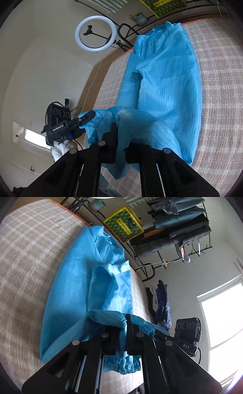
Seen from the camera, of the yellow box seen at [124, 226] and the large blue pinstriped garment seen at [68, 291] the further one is the yellow box.
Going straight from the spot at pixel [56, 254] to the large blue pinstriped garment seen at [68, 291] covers 4.2 in.
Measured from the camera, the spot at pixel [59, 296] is 5.6 in away.
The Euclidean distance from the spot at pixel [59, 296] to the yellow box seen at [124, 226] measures 34.7 in.
